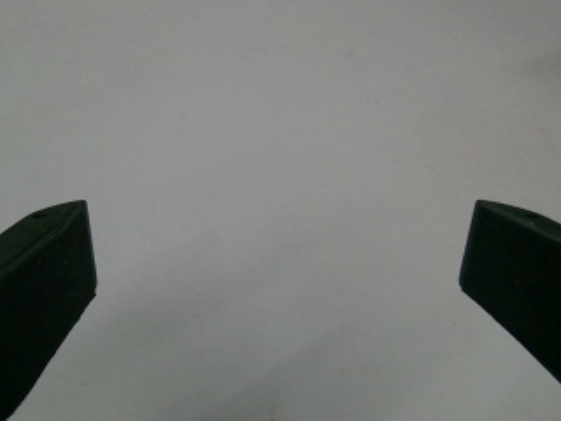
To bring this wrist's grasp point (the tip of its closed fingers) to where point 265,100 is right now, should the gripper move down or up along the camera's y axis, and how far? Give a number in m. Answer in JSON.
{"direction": "up", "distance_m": 0.080}

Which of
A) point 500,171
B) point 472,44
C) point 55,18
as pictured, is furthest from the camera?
point 472,44

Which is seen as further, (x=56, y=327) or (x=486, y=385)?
(x=486, y=385)

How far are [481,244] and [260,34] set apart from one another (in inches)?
11.38

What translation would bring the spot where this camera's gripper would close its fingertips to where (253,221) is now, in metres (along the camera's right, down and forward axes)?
(-0.017, 0.004, 0.096)

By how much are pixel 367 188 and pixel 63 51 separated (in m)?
0.244

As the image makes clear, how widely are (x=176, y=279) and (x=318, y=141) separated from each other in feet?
0.429

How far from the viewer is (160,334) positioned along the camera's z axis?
0.166 m

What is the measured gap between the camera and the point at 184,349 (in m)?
0.164

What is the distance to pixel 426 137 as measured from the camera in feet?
0.889

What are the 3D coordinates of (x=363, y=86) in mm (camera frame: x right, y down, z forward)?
(63, -95, 297)

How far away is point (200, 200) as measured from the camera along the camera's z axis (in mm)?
211

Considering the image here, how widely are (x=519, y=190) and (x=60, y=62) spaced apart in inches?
12.90

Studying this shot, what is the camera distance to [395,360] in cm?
17.7

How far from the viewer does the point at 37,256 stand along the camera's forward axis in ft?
0.223

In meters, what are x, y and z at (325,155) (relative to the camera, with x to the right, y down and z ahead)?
(0.028, -0.035, 0.246)

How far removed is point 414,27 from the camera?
1.201ft

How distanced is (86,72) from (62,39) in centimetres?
5.0

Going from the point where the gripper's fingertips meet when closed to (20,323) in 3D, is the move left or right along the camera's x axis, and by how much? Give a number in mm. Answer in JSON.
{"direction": "left", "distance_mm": 48}

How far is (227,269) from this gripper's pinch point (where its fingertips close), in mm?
87

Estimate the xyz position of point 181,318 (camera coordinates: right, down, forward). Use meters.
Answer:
(-0.046, 0.049, 0.171)

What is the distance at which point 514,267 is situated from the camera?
0.085 metres

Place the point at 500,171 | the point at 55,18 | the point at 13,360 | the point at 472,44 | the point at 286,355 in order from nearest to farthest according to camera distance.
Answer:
the point at 13,360
the point at 286,355
the point at 500,171
the point at 55,18
the point at 472,44

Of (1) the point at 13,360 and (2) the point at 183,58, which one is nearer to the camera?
(1) the point at 13,360

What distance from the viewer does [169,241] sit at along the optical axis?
0.193 m

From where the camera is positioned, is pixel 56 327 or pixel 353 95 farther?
pixel 353 95

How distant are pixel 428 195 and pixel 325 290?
0.097 meters
